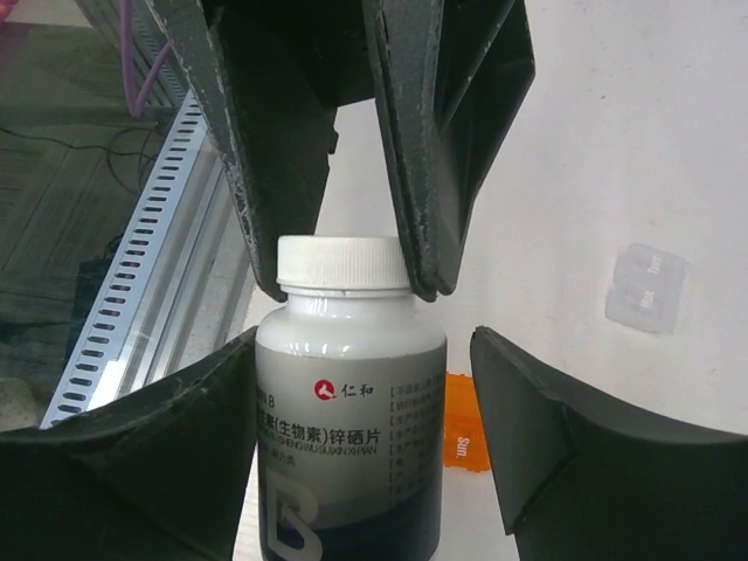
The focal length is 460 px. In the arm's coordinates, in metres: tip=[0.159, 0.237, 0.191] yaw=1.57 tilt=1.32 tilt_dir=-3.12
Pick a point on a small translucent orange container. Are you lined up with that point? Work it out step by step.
Small translucent orange container: at (465, 450)
Going straight down, the gripper lands at: (371, 337)
Error right in the picture: about 0.048 m
Error up in the picture: about -0.022 m
Picture right, in the arm's axes = (cos(yaw), sin(yaw)) = (cos(1.57), sin(1.57)) = (0.001, 1.000)
Picture up, in the arm's axes = (-sin(yaw), cos(yaw)) = (-1.000, 0.001)
Move = error right * picture right + error up * picture up = 0.048 * (0.001, 1.000) + (-0.022) * (-1.000, 0.001) = (0.022, 0.048) m
New position = tip + move = (0.159, 0.237) + (0.022, 0.048) = (0.181, 0.285) m
Length of the move = sqrt(0.022^2 + 0.048^2) = 0.053 m
Lined up (within 0.02 m)? 0.053 >= 0.02, so no
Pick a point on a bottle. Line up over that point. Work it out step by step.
Bottle: at (352, 365)
Going straight down, the gripper lands at: (371, 337)
Error right in the picture: about 0.000 m
Error up in the picture: about -0.021 m
Picture right, in the arm's axes = (cos(yaw), sin(yaw)) = (cos(1.57), sin(1.57)) = (0.001, 1.000)
Picture up, in the arm's axes = (-sin(yaw), cos(yaw)) = (-1.000, 0.001)
Move = error right * picture right + error up * picture up = 0.000 * (0.001, 1.000) + (-0.021) * (-1.000, 0.001) = (0.021, 0.000) m
New position = tip + move = (0.159, 0.237) + (0.021, 0.000) = (0.180, 0.237) m
Length of the move = sqrt(0.021^2 + 0.000^2) = 0.021 m
Lined up to begin with (within 0.02 m)? 0.021 >= 0.02, so no
